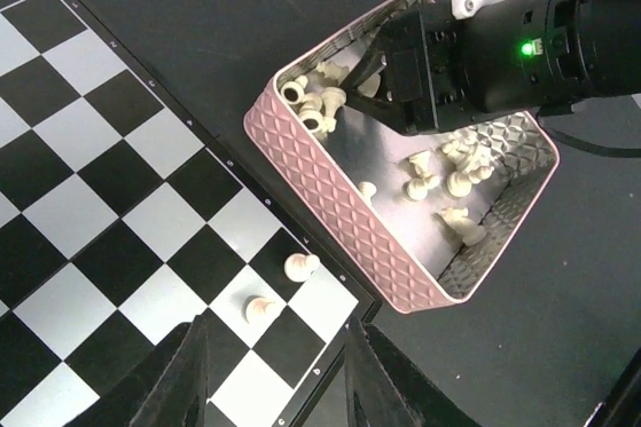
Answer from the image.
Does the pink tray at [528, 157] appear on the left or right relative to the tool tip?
Right
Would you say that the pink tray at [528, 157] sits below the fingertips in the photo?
No
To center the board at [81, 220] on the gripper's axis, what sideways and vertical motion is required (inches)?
3.8 in left, 1.4 in down
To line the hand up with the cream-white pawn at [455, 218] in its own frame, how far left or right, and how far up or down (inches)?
4.9 in right, 3.2 in down
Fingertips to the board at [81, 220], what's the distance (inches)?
6.2 in
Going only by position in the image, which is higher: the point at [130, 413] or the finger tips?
The finger tips
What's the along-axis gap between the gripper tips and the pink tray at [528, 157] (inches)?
10.0 in
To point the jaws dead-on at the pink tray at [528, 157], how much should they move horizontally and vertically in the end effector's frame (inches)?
7.6 in right, 2.1 in down
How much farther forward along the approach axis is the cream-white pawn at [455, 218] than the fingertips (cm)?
20.6 cm
